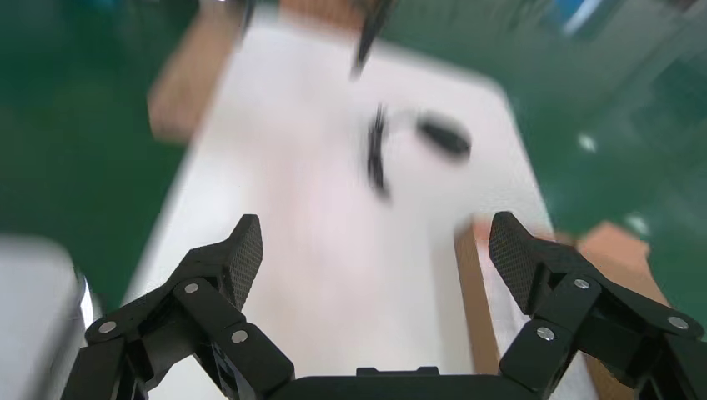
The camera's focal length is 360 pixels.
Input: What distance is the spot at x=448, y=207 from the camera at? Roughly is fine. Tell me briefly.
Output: Close to 0.50 meters.
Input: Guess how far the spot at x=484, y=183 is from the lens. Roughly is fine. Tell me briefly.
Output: Looks like 0.56 meters.
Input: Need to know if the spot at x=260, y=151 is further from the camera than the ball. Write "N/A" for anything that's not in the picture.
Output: N/A
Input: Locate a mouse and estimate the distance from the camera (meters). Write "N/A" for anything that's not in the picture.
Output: x=444, y=137, 0.58 meters
